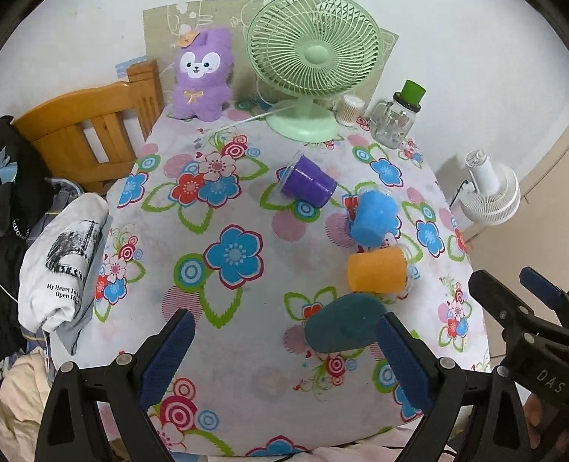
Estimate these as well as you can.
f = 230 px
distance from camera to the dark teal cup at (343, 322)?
19.4 cm
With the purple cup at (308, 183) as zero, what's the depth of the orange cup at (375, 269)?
-5.9 cm
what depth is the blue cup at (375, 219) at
33.3 cm
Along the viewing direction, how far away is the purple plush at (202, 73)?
38.6 cm
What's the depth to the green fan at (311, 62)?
29.0 cm
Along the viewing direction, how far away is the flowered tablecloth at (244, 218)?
36.0 cm
